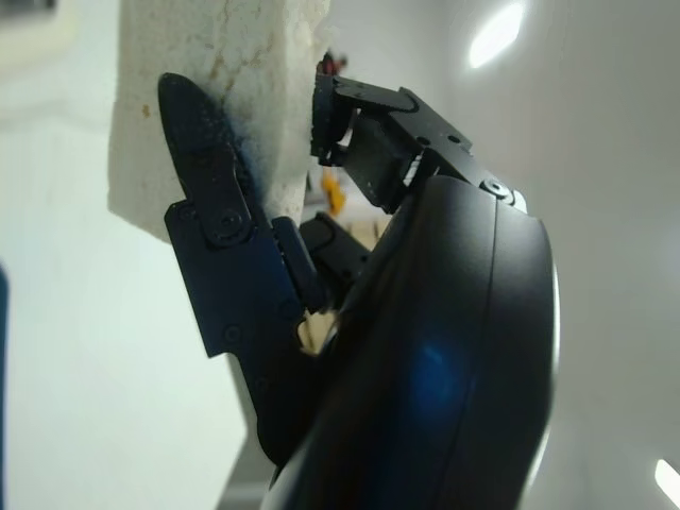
* **depth of the spot at (18, 118):** 0.31 m
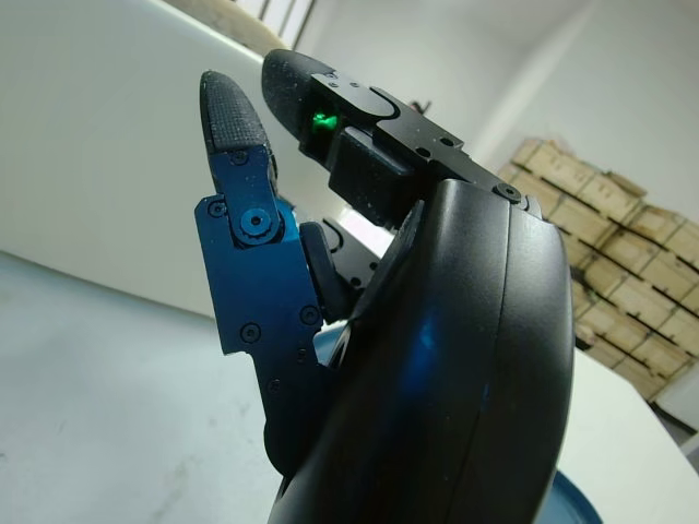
* **depth of the spot at (205, 424):** 0.18 m
